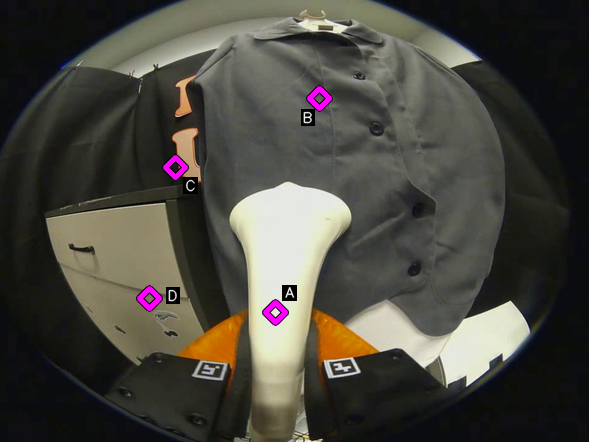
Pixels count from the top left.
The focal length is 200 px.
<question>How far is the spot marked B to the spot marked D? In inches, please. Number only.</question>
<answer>16.5</answer>
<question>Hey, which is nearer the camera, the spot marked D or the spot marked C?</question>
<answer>spot marked D</answer>
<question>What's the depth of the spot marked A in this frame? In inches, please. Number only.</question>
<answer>4.2</answer>
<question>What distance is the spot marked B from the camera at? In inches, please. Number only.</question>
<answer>7.7</answer>
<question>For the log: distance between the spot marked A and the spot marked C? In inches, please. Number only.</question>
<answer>42.4</answer>
